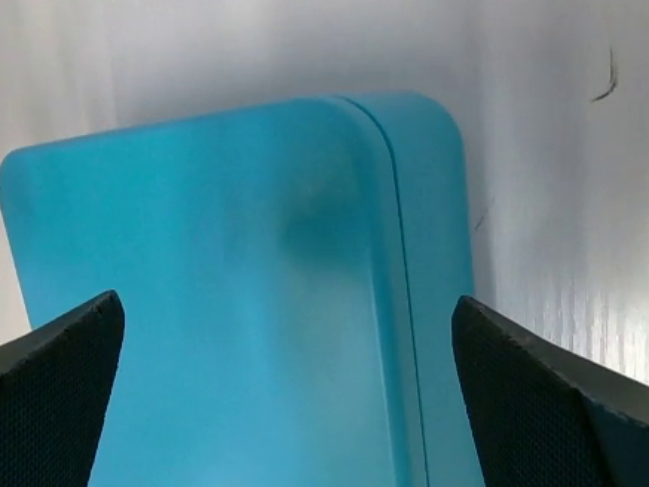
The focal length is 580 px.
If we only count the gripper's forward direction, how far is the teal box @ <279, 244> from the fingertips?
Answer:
~2.6cm
